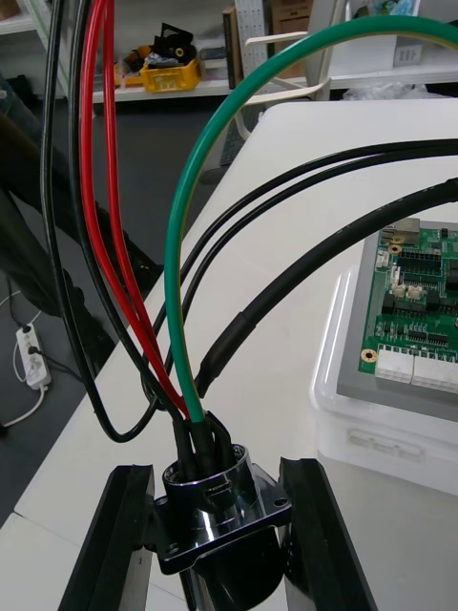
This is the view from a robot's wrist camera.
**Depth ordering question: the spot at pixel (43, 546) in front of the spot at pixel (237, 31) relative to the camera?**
yes

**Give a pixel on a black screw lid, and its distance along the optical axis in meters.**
I can't see the black screw lid here.

